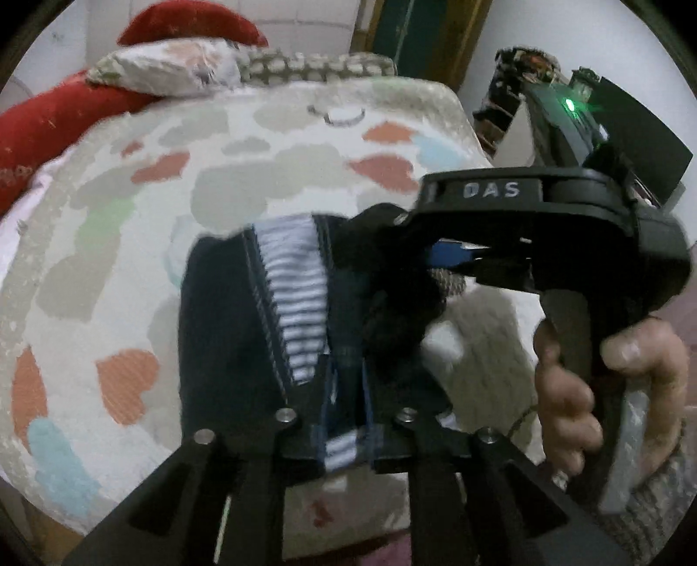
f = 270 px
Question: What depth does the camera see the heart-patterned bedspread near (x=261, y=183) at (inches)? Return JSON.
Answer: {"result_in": 10.3}

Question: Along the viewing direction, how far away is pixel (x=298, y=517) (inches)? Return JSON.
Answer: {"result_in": 4.7}

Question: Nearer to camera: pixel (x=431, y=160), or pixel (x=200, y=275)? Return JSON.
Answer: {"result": "pixel (x=200, y=275)"}

